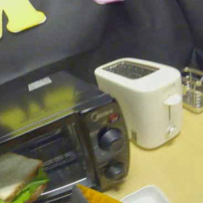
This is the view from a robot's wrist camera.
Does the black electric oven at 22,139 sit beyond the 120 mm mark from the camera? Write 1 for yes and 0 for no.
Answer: 1
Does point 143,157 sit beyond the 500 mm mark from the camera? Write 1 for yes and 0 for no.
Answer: 0
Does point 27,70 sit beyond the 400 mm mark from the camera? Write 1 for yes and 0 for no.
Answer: 1
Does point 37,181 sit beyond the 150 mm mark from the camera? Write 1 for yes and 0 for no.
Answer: 1
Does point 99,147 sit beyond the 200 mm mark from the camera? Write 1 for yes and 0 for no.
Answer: 1
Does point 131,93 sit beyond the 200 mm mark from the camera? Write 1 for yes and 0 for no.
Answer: 1
